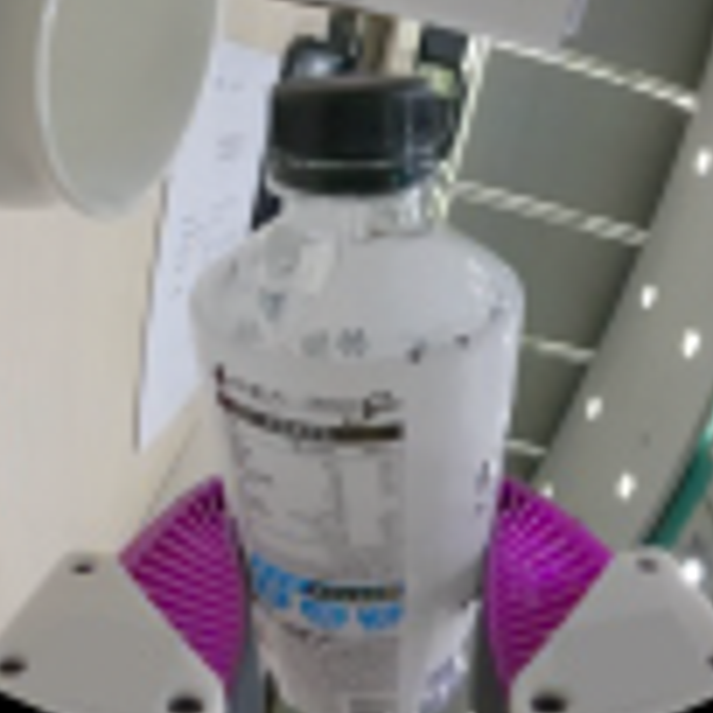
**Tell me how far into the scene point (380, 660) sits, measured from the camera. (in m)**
0.120 m

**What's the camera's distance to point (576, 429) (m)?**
5.799 m

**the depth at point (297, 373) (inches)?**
3.2 in

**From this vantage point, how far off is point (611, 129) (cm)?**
464.6 cm

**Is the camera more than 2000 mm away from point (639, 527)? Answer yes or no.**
yes

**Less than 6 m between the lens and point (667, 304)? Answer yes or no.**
yes

